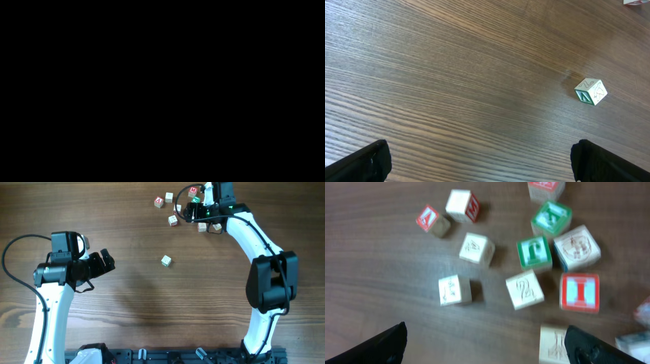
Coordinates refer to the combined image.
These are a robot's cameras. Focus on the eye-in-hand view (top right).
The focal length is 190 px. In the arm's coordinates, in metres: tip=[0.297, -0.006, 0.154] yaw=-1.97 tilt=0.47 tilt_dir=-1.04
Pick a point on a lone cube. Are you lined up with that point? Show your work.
Lone cube: pixel (591, 91)
Going straight down, the gripper lands at: (445, 96)
Gap right in the image: about 0.214 m
Gap up in the image: about 0.005 m
Image right, in the arm's axes = (cos(yaw), sin(yaw)) = (cos(-1.97), sin(-1.97)) = (-0.389, -0.921)
Image up, in the arm's axes = (-sin(yaw), cos(yaw)) = (0.921, -0.389)
Move = gap right * image right + gap up * image up = 0.214 * (-0.389, -0.921) + 0.005 * (0.921, -0.389) = (-0.079, -0.199) m
Goal = tip + move = (0.297, -0.006) + (-0.079, -0.199) = (0.218, -0.205) m
Length of the move = sqrt((-0.079)^2 + (-0.199)^2) = 0.214 m
Lined up (within 0.02 m)? 0.214 >= 0.02, so no
